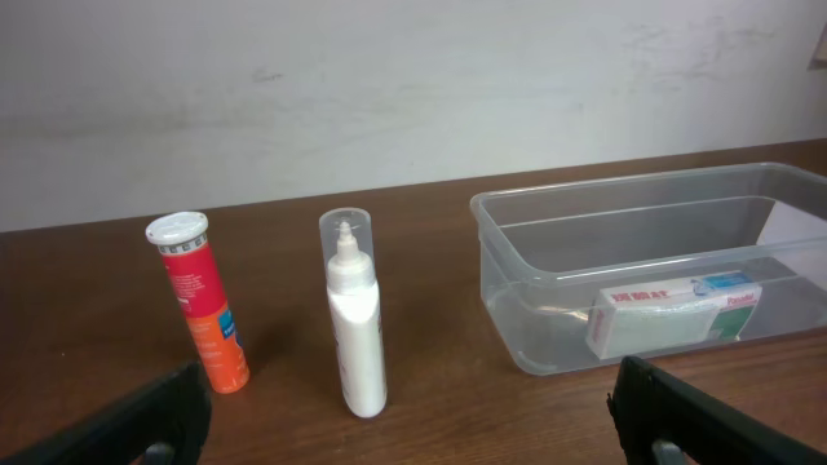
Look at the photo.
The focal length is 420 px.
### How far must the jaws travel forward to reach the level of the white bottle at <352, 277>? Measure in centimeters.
13.3 cm.

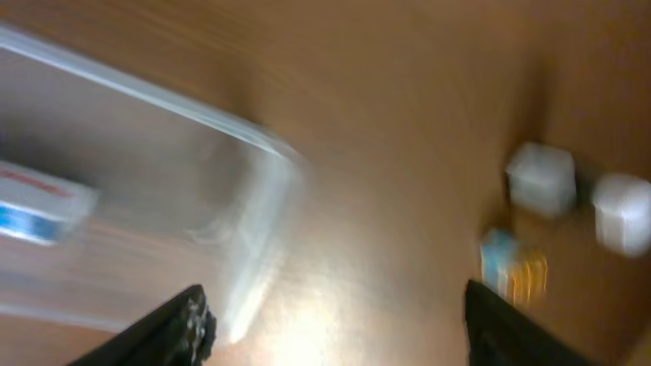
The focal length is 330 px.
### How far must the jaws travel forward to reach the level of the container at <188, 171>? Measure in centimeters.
16.8 cm.

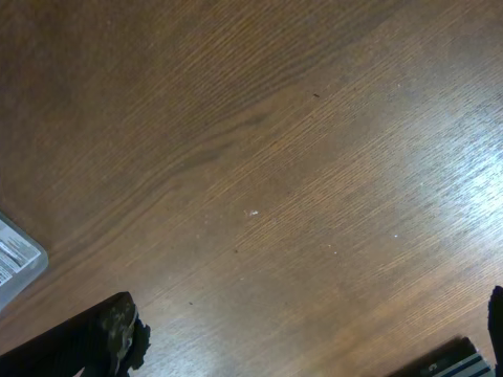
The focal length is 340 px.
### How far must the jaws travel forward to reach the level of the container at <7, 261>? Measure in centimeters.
15.4 cm.

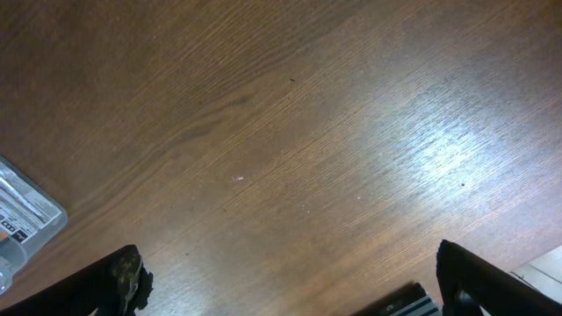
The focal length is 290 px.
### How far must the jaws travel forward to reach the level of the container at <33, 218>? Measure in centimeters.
15.5 cm.

